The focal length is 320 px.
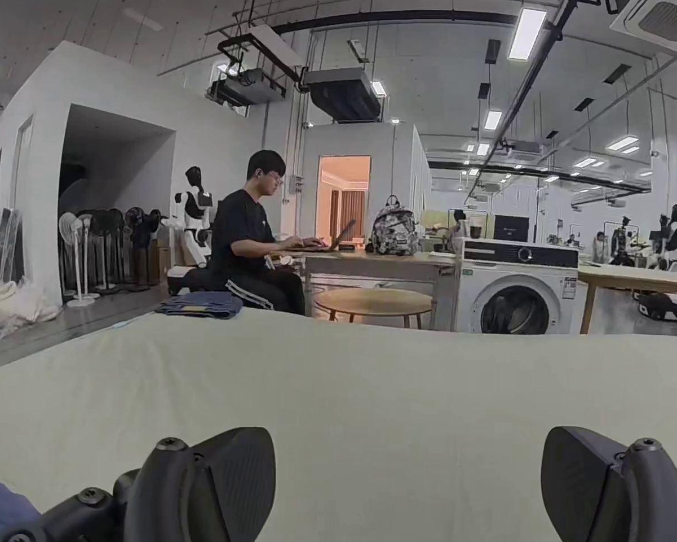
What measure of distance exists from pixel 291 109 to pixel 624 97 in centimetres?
703.9

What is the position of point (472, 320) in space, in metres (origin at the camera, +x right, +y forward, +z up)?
(0.635, 1.426, -0.237)

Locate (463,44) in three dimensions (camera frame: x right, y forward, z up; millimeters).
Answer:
(2462, 5542, 5032)

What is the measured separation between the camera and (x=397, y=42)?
230.61 inches

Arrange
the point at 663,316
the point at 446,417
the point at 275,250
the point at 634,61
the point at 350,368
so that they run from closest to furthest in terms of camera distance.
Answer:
the point at 446,417
the point at 350,368
the point at 275,250
the point at 663,316
the point at 634,61

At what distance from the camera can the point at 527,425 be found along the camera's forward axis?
429 millimetres

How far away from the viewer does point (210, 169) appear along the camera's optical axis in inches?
208.88

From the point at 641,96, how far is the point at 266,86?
25.663ft

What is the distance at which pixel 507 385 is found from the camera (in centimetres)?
58.2

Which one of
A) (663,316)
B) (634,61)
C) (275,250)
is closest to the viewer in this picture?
(275,250)

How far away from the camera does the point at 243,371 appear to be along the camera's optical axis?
0.65 metres

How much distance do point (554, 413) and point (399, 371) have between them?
1.110ft

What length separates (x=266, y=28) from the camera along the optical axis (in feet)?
10.92

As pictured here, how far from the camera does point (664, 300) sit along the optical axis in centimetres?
249.8

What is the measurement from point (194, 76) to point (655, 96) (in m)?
9.36

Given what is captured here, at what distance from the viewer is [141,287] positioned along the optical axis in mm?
4122

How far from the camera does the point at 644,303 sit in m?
2.81

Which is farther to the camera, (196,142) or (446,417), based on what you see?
(196,142)

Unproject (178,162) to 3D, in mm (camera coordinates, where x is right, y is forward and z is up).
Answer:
(-2602, 4623, 1695)

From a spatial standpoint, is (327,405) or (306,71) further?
(306,71)

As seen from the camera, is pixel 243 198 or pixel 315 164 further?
pixel 315 164

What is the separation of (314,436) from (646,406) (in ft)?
2.12

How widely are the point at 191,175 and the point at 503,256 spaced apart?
3566mm
